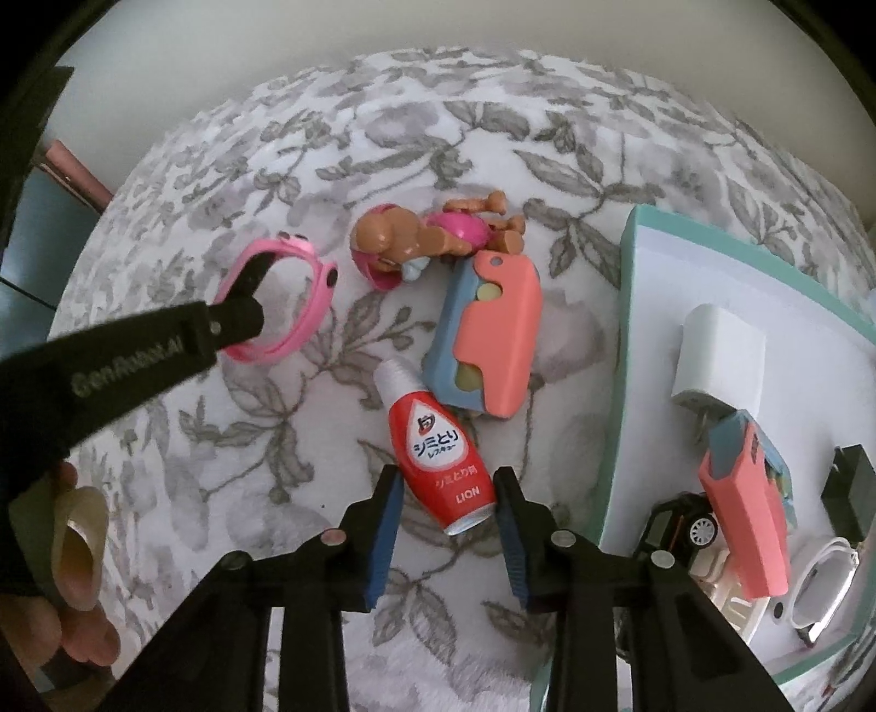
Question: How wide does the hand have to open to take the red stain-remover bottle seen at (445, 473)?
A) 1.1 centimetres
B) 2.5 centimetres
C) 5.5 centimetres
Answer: B) 2.5 centimetres

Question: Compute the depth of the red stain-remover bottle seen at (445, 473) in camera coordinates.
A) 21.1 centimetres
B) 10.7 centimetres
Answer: B) 10.7 centimetres

